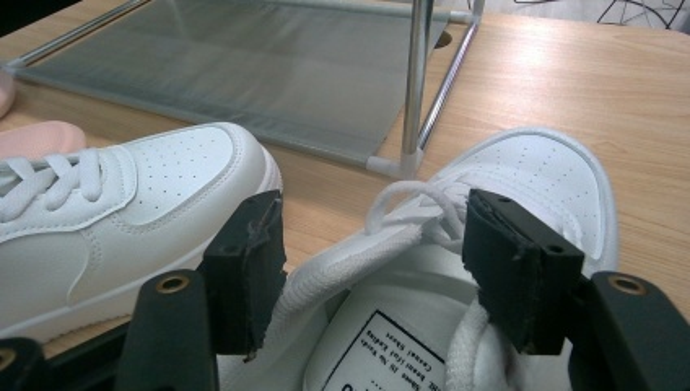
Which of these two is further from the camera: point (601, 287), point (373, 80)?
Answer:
point (373, 80)
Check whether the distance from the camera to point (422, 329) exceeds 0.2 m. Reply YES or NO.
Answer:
NO
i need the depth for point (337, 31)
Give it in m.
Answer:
approximately 0.407 m
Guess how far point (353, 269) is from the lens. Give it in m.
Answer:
approximately 0.092 m
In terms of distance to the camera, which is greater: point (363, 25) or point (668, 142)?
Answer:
point (363, 25)
